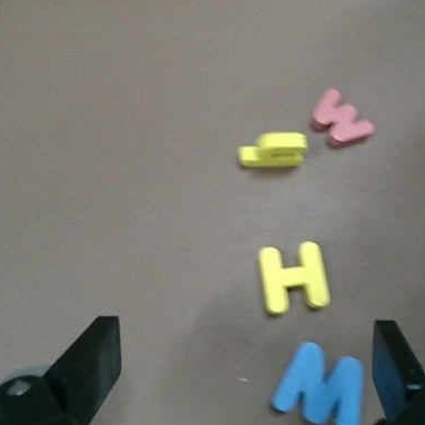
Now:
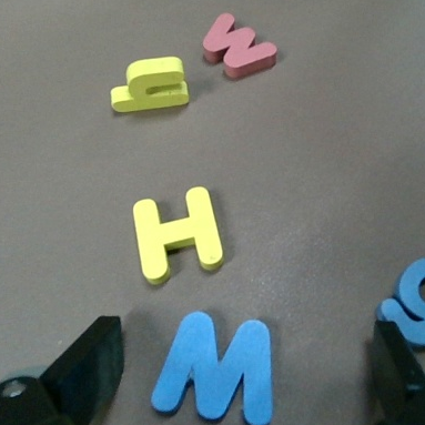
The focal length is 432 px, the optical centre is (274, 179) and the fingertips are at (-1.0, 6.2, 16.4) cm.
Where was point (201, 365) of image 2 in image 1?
[310, 382]
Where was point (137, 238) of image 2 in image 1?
[263, 277]
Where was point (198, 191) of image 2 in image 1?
[310, 245]
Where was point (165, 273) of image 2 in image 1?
[284, 308]
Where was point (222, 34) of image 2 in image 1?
[329, 108]
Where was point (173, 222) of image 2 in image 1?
[291, 268]
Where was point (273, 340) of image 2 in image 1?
[364, 371]
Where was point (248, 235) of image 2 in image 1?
[346, 284]
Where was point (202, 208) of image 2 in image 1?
[313, 259]
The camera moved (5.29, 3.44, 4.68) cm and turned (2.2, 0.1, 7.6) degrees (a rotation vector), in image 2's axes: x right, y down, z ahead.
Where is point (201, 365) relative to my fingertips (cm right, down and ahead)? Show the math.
In image 1: (310, 382)
Lens distortion: small
Without the rotation = (310, 382) rotated by (-2.2, -0.1, -7.6) degrees = (338, 396)
Parallax in x = 338 − 201 = 137 px
Pixels from centre = 338 − 274 = 64 px
Depth = (focal length × move right − pixels from centre × move ahead) ÷ parallax = (432 × 5.29 − 64 × 4.68) ÷ 137 = (2285.28 − 299.52) ÷ 137 = 1985.76 ÷ 137 = 14.5 cm
Right of the camera = (x − centre x) × depth ÷ focal length = (201 − 274) × 14.5 ÷ 432 = -2.5 cm
Down from the camera = (y − centre y) × depth ÷ focal length = (365 − 179) × 14.5 ÷ 432 = 6.2 cm
Offset = (right, down, depth) − fingertips = (-2.5, 6.2, 14.5) − (-1.0, 6.2, 16.4) = (-1.5, 0.0, -1.9) cm
Between the fingers? yes
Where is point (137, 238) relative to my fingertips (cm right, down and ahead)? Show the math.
In image 1: (263, 277)
Lens distortion: small
Without the rotation = (263, 277) rotated by (-2.2, -0.1, -7.6) degrees = (276, 295)
Parallax in x = 276 − 137 = 139 px
Pixels from centre = 276 − 274 = 2 px
Depth = (focal length × move right − pixels from centre × move ahead) ÷ parallax = (432 × 5.29 − 2 × 4.68) ÷ 139 = (2285.28 − 9.36) ÷ 139 = 2275.92 ÷ 139 = 16.4 cm
Right of the camera = (x − centre x) × depth ÷ focal length = (137 − 274) × 16.4 ÷ 432 = -5.2 cm
Down from the camera = (y − centre y) × depth ÷ focal length = (238 − 179) × 16.4 ÷ 432 = 2.2 cm
Offset = (right, down, depth) − fingertips = (-5.2, 2.2, 16.4) − (-1.0, 6.2, 16.4) = (-4.2, -4.0, 0.0) cm
Between the fingers? no
